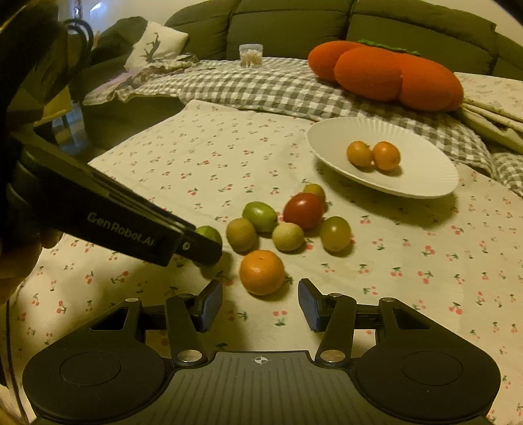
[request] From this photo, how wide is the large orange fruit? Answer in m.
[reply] 0.034
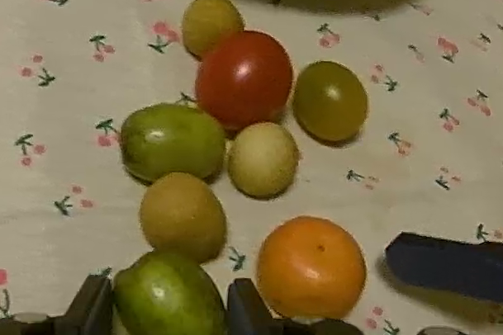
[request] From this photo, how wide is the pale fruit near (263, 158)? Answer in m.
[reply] 0.026
